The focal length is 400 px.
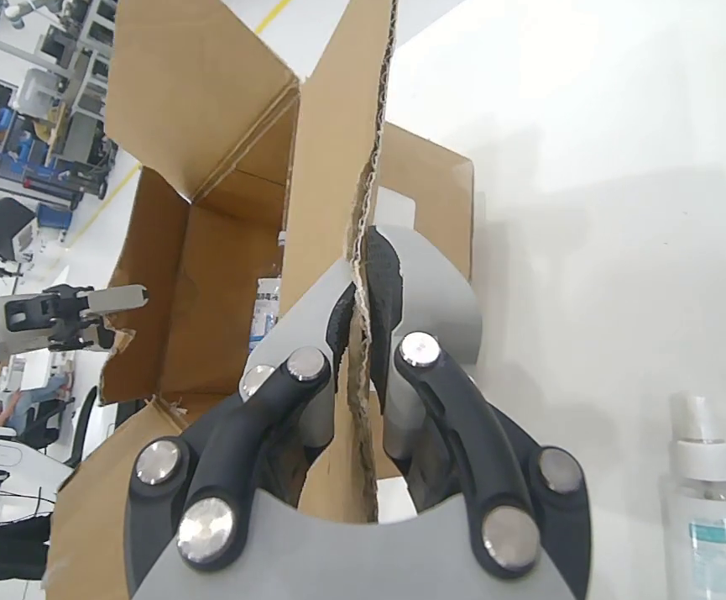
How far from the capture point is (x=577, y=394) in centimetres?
28.1

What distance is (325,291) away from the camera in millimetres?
112

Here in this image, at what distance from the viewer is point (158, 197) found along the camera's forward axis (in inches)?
16.91

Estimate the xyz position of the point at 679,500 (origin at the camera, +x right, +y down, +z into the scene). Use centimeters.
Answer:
(16.8, 10.8, 21.0)

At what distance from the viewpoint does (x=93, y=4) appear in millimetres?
3653

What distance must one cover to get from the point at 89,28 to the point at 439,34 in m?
5.05

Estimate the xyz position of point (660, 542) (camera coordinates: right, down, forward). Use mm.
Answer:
(176, 144, 235)

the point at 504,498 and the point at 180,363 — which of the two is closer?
the point at 504,498

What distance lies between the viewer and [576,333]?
287mm

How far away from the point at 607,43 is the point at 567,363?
0.838ft

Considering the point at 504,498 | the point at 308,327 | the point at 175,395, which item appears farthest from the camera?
the point at 175,395

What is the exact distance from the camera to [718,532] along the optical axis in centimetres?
19.2

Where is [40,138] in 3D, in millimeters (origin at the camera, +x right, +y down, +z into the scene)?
(-3869, -1907, 4542)

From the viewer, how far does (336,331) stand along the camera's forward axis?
4.01 inches

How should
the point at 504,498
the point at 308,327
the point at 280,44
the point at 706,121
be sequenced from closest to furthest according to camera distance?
the point at 504,498
the point at 308,327
the point at 706,121
the point at 280,44

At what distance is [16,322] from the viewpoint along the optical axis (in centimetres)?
32.8

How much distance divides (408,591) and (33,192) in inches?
270.00

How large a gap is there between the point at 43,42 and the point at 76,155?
124.7 cm

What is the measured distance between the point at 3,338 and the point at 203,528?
0.38 m

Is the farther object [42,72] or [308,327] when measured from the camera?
[42,72]

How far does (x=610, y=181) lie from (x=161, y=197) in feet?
1.42

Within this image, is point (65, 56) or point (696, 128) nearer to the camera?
point (696, 128)

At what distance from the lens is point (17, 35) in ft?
13.27
